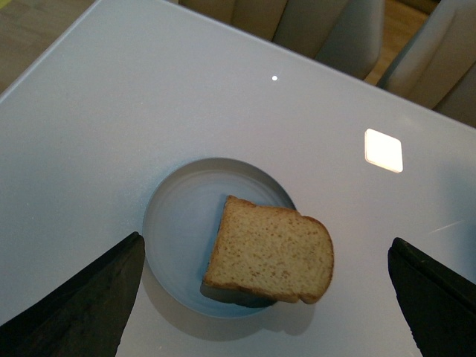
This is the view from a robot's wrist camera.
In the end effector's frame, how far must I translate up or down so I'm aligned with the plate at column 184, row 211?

down 15 centimetres

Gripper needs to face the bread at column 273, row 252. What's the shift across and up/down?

right 3 centimetres / down 17 centimetres

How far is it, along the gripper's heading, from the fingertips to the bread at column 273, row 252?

about 18 centimetres

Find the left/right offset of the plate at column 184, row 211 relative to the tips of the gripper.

left 8 centimetres

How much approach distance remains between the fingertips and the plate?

about 23 centimetres

